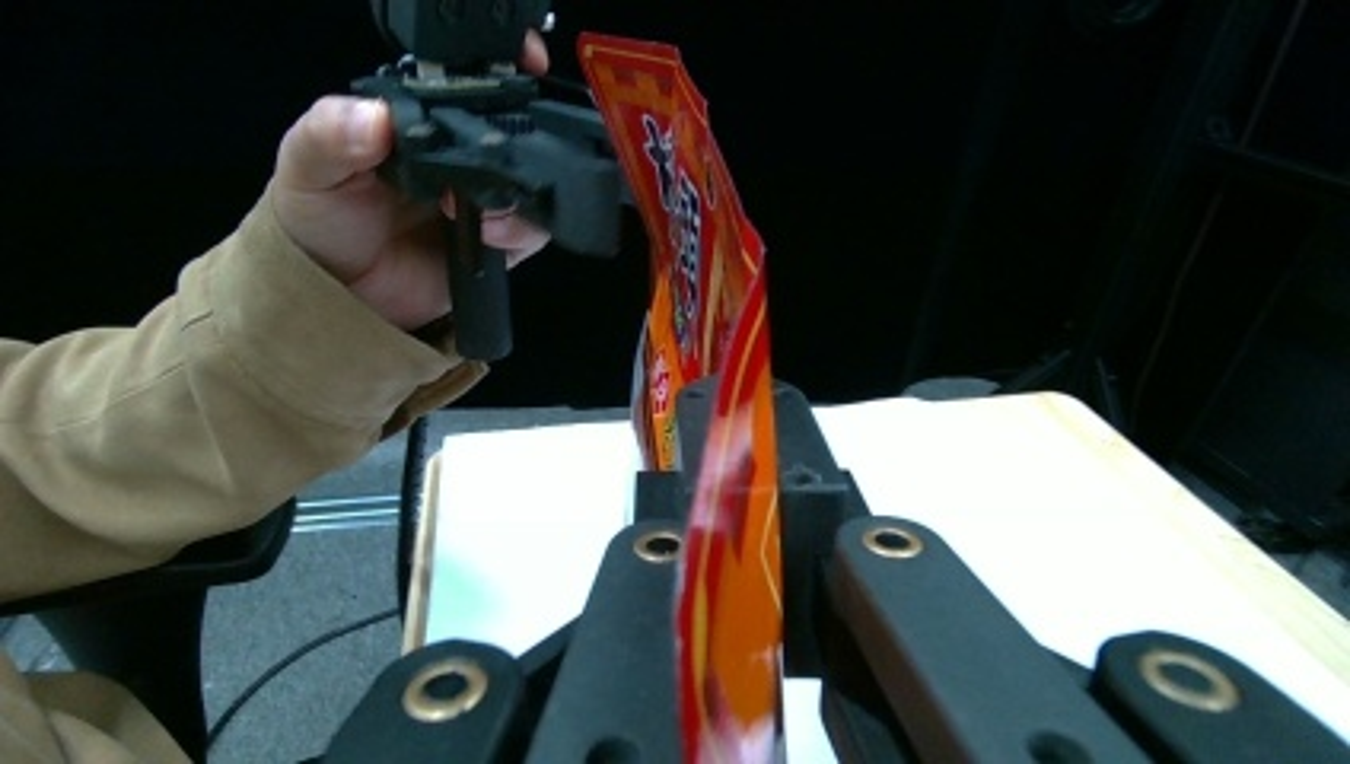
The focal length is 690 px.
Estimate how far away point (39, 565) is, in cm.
35.9
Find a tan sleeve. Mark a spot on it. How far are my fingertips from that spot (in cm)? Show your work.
Where the fingertips would meet: at (728, 435), depth: about 11.2 cm
Tan sleeve: at (176, 418), depth: about 31.9 cm
Forward = object depth - fingertip depth = 31.9 - 11.2 = 20.7 cm
Right of the fingertips: about -23.9 cm
Down from the fingertips: about 0.8 cm
Total distance = sqrt(forward^2 + right^2 + down^2) = sqrt(20.7^2 + (-23.9)^2 + 0.8^2) = 31.6 cm
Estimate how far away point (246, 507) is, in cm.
35.1
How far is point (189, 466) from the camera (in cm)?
33.0
